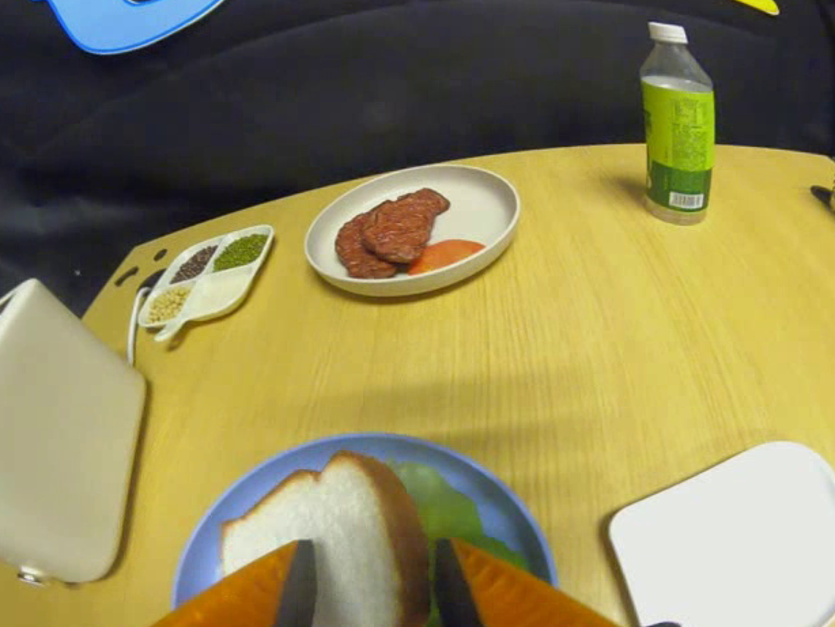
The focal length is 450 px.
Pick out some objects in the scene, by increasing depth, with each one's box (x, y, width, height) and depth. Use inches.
1. green labeled bottle: [641, 22, 74, 202], 8.3 in
2. brown meat slice: [362, 188, 87, 76], 15.1 in
3. brown meat slice: [336, 203, 65, 76], 15.9 in
4. white divided dish: [305, 163, 216, 133], 16.1 in
5. white divided dish: [137, 224, 136, 117], 17.4 in

